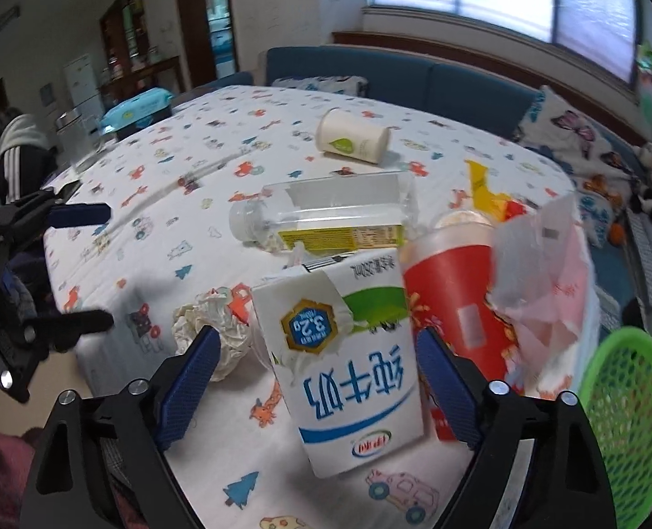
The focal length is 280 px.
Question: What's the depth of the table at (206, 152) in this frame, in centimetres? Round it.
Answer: About 42 centimetres

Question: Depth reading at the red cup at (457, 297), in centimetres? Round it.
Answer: About 14 centimetres

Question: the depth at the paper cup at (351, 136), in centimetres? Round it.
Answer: About 33 centimetres

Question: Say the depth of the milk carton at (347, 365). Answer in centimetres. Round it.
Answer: About 11 centimetres

